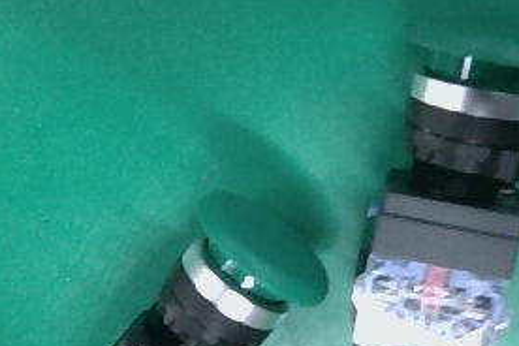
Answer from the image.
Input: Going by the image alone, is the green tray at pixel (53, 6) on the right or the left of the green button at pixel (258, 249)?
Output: left
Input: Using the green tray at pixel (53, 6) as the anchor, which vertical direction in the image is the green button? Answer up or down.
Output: down
